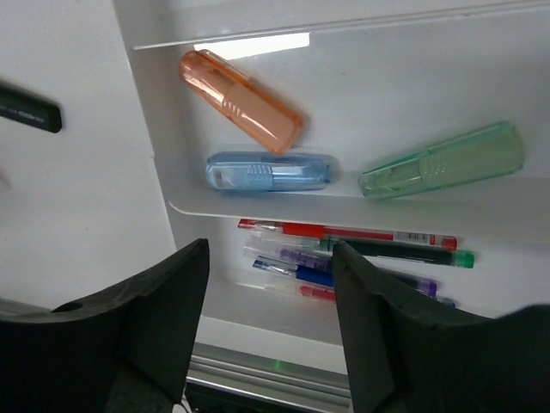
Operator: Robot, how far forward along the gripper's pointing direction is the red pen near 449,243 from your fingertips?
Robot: 3.6cm
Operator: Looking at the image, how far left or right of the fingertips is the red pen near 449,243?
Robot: 11.1cm right
